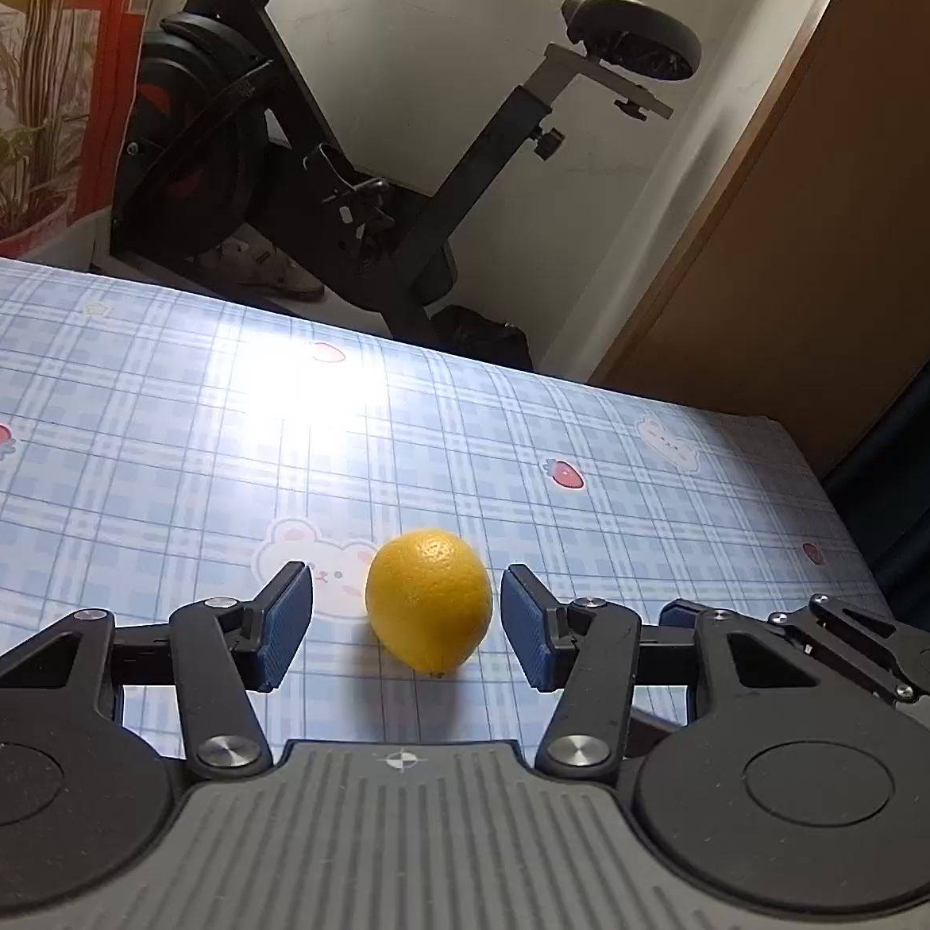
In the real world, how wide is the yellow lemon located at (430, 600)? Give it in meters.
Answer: 0.056 meters.
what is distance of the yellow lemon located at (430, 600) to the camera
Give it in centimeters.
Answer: 21.8 centimeters.
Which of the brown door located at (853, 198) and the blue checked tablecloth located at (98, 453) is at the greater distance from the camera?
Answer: The brown door.
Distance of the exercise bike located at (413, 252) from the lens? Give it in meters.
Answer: 0.923 meters.
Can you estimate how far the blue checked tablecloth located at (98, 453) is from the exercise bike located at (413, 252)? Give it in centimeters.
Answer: 74.3 centimeters.
